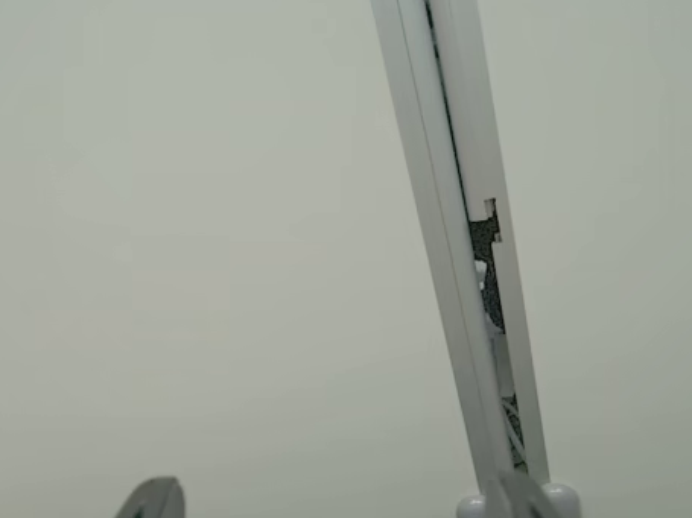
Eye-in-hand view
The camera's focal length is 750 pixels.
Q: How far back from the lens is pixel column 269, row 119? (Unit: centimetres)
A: 62
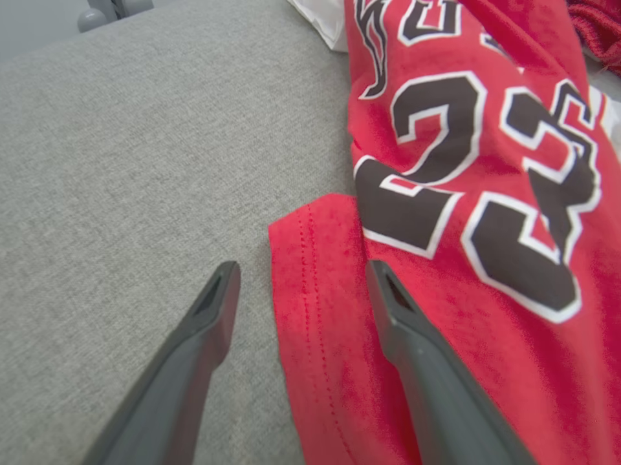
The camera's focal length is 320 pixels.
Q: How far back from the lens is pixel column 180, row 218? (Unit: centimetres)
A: 13
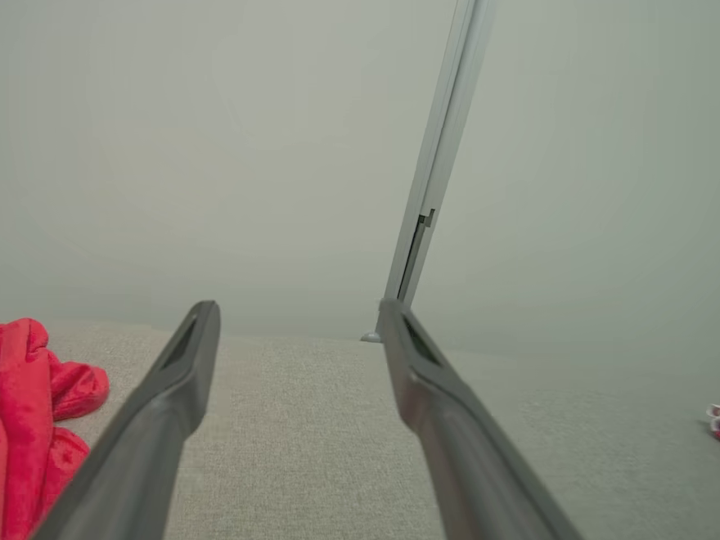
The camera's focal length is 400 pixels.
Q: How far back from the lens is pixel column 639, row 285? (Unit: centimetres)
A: 94
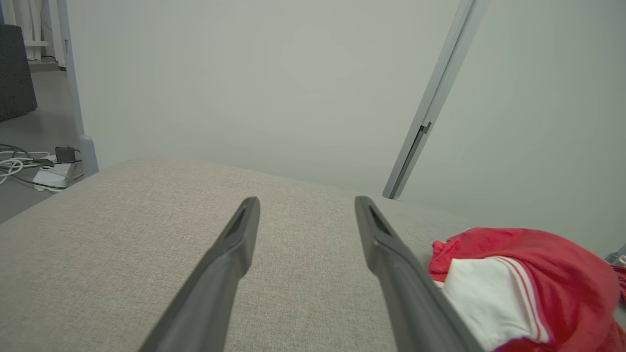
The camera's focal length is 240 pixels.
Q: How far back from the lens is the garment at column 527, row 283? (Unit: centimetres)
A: 18
